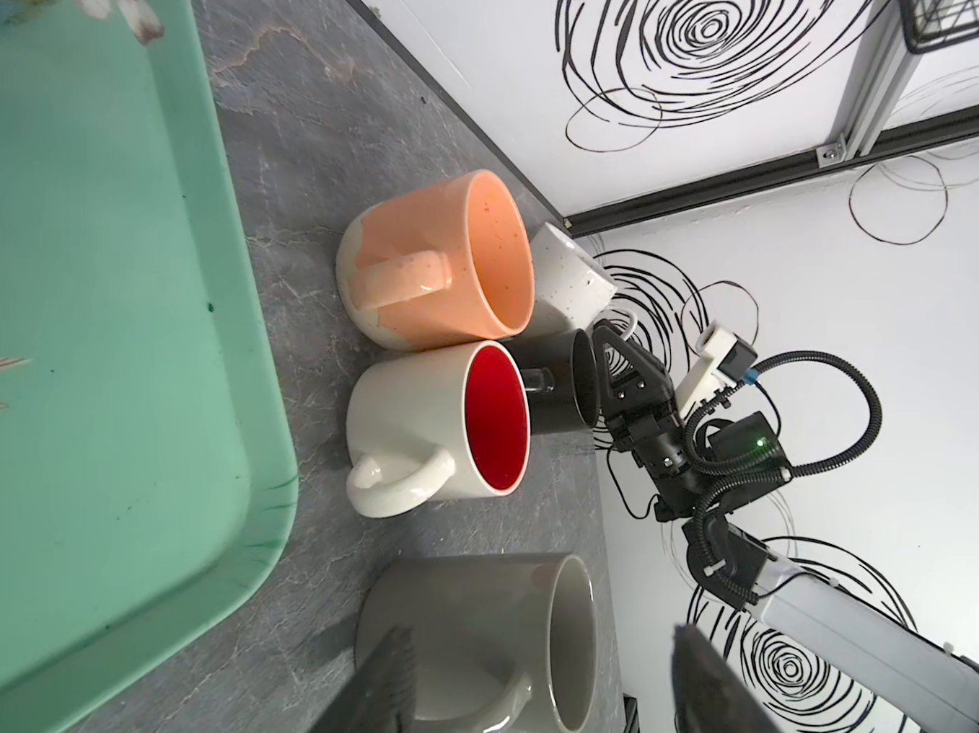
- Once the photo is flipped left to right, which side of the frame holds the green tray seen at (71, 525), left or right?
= right
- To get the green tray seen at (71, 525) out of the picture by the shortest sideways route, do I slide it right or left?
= left
